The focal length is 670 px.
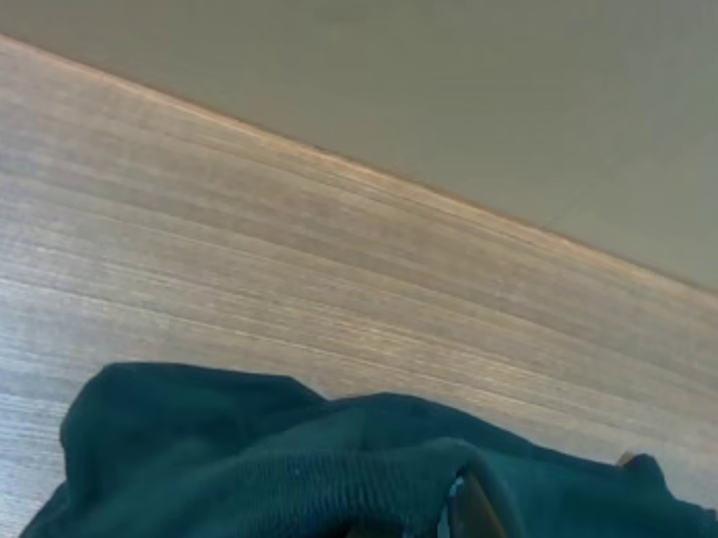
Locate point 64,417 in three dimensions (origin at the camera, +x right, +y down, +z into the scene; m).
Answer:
(-0.165, 0.084, 0.400)

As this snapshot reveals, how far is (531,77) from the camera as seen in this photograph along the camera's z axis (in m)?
0.444

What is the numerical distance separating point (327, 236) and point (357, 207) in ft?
0.130

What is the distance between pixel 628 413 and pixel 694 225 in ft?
0.557

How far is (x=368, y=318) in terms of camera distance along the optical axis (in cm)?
49.1

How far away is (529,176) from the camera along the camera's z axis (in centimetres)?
52.9

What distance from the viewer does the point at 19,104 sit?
48.7cm

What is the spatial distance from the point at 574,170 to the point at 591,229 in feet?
0.266

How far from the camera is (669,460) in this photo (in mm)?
510

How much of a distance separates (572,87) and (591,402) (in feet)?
0.800

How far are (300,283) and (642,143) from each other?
0.272 metres

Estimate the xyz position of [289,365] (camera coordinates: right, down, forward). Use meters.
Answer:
(-0.045, 0.065, 0.456)

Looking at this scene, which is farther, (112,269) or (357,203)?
(357,203)

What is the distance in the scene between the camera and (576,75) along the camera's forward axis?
1.425 ft

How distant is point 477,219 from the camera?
566mm

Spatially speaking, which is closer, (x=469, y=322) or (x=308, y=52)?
(x=308, y=52)

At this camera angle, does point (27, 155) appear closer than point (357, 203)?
Yes

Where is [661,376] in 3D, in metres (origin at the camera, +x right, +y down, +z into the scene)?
(0.258, 0.092, 0.547)

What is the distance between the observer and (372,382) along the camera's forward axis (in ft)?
1.533

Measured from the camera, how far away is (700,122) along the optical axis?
446mm

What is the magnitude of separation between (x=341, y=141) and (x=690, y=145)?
10.47 inches
